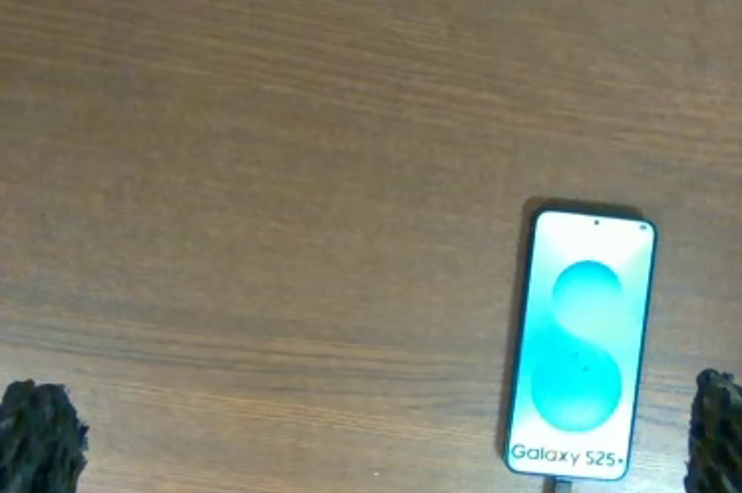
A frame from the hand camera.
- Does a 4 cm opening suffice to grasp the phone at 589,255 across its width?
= No.
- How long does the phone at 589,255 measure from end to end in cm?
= 15.7
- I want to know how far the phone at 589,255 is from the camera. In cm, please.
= 38.2
